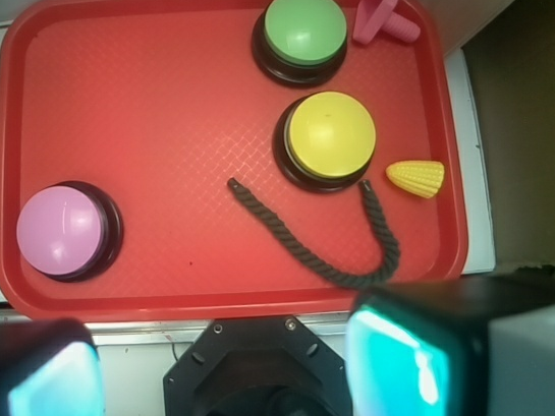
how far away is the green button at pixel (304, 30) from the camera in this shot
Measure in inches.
11.1 inches
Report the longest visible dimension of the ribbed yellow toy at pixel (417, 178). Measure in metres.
0.045 metres
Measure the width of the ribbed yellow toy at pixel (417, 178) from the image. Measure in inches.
1.2 inches
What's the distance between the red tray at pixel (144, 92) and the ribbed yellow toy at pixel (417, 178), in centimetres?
25.4 centimetres
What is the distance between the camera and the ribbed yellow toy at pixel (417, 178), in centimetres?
28.1 centimetres
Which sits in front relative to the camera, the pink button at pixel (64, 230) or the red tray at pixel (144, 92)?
the pink button
